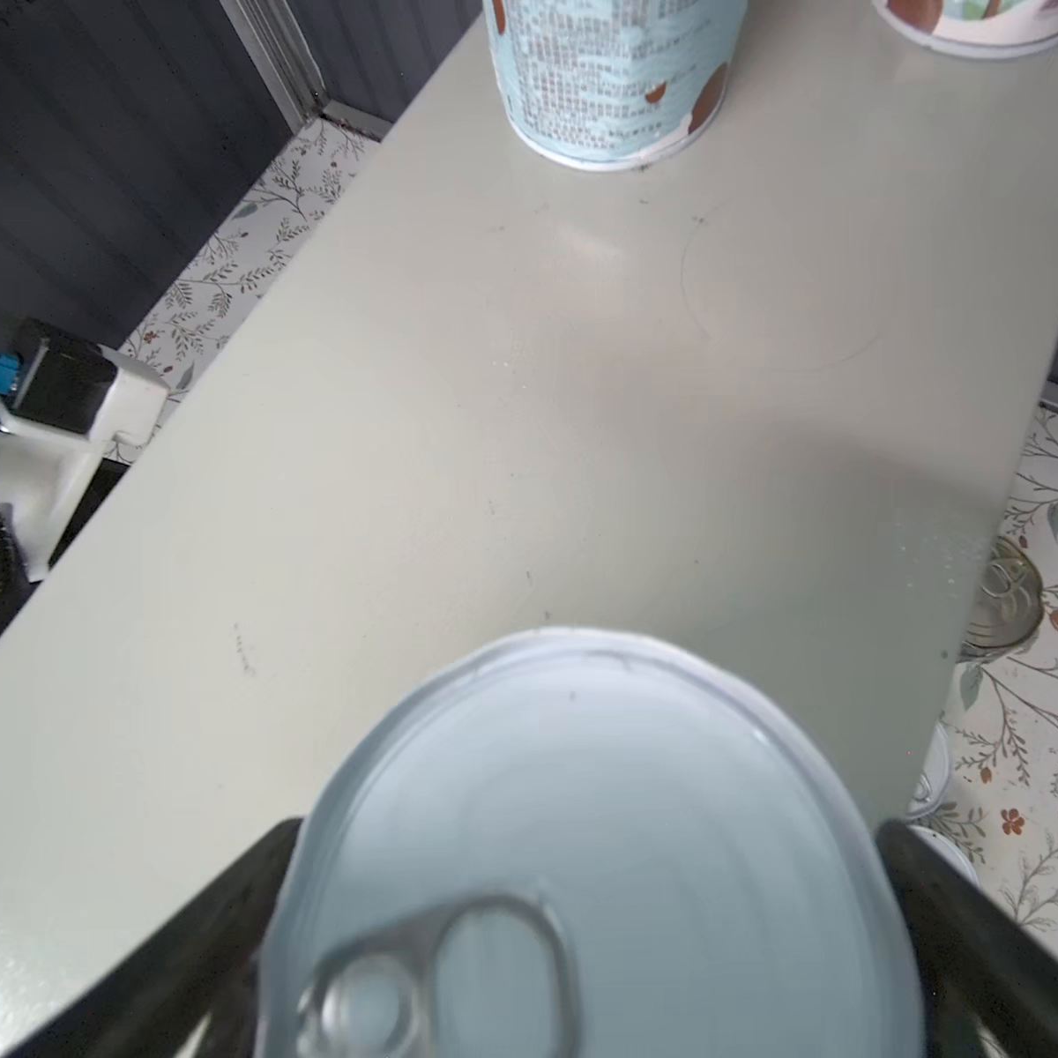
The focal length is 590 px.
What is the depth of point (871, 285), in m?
0.167
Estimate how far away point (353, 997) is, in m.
0.069
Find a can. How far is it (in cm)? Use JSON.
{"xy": [608, 71], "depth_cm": 16.0}
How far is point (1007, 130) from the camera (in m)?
0.181
